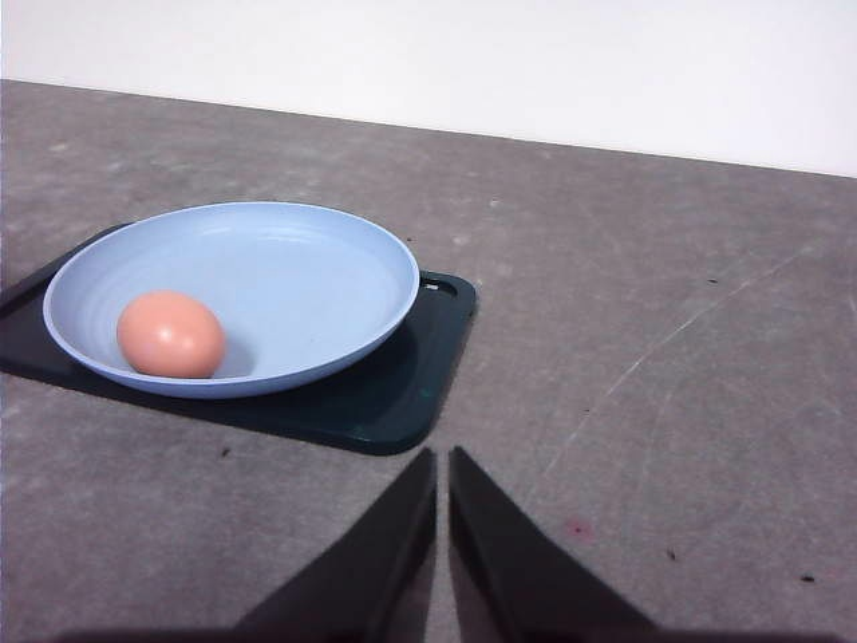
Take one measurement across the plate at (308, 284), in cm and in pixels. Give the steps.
Physical span ~ 19.0 cm
Edges: (43, 315), (418, 284)
Apparent span = sqrt((418 - 43)**2 + (315 - 284)**2) = 376 px
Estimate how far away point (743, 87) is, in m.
0.632
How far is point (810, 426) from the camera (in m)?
0.315
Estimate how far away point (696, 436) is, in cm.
30.4
